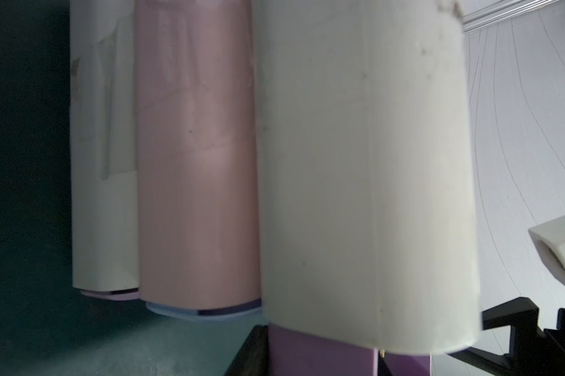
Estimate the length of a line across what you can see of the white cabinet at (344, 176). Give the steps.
Actual size ~ 6.0 cm
Endpoints: (258, 180), (473, 172)
Apparent size = sqrt((473 - 258)**2 + (180 - 172)**2) = 215 px
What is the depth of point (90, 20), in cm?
11.0
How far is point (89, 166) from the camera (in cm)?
11.4
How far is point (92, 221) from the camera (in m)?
0.11
